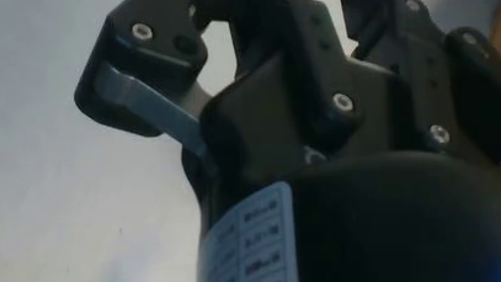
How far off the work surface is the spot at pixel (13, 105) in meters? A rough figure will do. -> 0.00
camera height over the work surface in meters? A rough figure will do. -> 0.36
